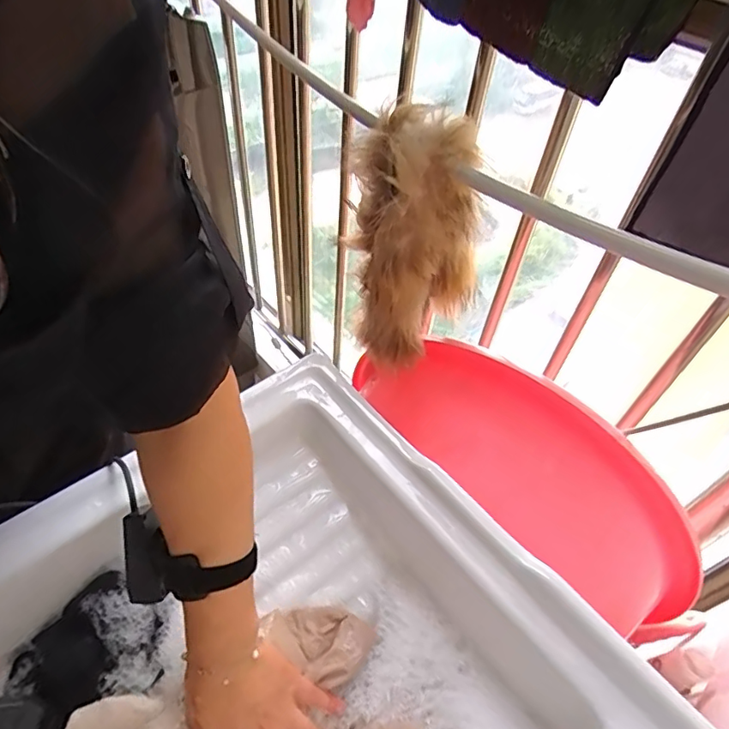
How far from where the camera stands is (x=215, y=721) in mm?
397

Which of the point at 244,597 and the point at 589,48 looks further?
the point at 589,48

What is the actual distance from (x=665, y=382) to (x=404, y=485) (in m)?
0.34

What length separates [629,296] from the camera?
631 mm

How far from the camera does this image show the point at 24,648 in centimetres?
46.4

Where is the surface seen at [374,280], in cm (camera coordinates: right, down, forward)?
(1.1, -9.2, 57.9)

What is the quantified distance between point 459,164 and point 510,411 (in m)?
0.28

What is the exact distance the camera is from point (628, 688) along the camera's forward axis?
0.40 m

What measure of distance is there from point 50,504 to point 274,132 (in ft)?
2.51

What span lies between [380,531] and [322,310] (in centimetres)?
93.0

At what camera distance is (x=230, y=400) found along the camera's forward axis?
337mm

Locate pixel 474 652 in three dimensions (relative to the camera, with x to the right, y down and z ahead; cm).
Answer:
(10.2, 26.5, 48.5)

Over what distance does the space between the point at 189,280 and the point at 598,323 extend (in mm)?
600

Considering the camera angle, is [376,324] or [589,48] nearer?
[589,48]

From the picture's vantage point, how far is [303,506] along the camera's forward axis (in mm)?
534

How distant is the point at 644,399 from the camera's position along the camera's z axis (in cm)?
64.5

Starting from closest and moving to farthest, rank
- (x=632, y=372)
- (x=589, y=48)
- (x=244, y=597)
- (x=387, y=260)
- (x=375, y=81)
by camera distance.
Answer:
(x=244, y=597)
(x=589, y=48)
(x=387, y=260)
(x=632, y=372)
(x=375, y=81)

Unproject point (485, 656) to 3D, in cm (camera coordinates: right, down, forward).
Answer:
(11.1, 26.6, 47.9)

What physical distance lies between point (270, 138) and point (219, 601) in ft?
2.81

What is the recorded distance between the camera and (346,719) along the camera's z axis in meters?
0.45

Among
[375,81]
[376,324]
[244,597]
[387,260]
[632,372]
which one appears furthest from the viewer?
[375,81]

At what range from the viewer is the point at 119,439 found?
23.31 inches
